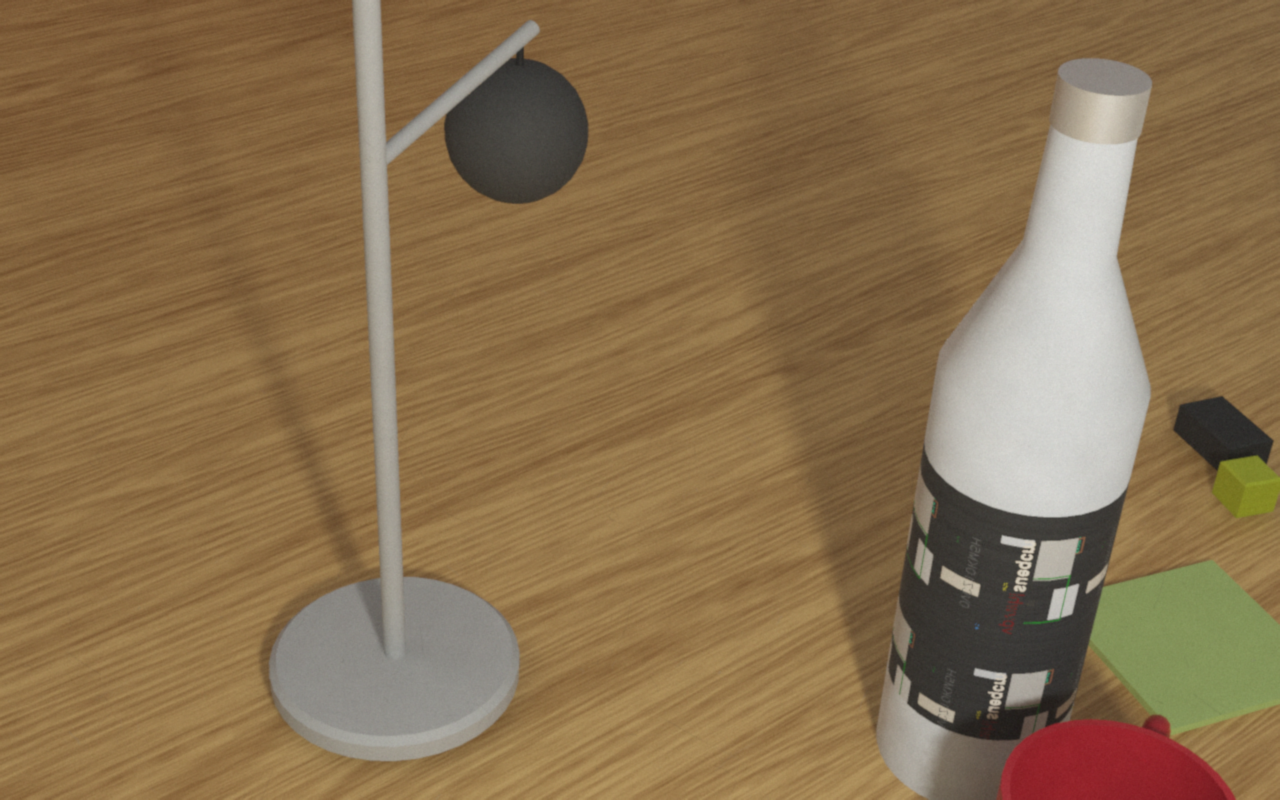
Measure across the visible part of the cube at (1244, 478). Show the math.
True span ≈ 2.9 cm
Opposite edges: (1241, 458), (1251, 515)
Apparent span = √((1251 - 1241)² + (515 - 458)²) = 58 px
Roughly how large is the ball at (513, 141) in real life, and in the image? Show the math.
True span ≈ 5.5 cm
Opposite edges: (467, 182), (574, 89)
Apparent span = √((574 - 467)² + (182 - 89)²) = 142 px
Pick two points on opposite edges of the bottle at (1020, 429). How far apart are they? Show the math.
True span ≈ 7.3 cm
Opposite edges: (929, 414), (1136, 449)
Apparent span = √((1136 - 929)² + (449 - 414)²) = 210 px
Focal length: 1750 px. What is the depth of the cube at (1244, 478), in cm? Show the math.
Distance = focal length · true span / apparent span = 1750 · 2.9 / 58 = 87.5 cm
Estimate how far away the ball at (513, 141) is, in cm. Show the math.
Distance = focal length · true span / apparent span = 1750 · 5.5 / 142 = 67.8 cm
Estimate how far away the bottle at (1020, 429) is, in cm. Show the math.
Distance = focal length · true span / apparent span = 1750 · 7.3 / 210 = 60.8 cm
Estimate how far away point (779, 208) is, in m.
1.131
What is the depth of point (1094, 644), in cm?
78.6
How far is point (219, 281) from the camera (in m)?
1.023
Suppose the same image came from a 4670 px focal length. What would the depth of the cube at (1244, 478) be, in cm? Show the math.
Distance = focal length · true span / apparent span = 4670 · 2.9 / 58 = 233.5 cm
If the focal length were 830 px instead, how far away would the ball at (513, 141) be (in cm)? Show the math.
Distance = focal length · true span / apparent span = 830 · 5.5 / 142 = 32.1 cm
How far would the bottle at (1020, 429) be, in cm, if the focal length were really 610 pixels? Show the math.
Distance = focal length · true span / apparent span = 610 · 7.3 / 210 = 21.2 cm
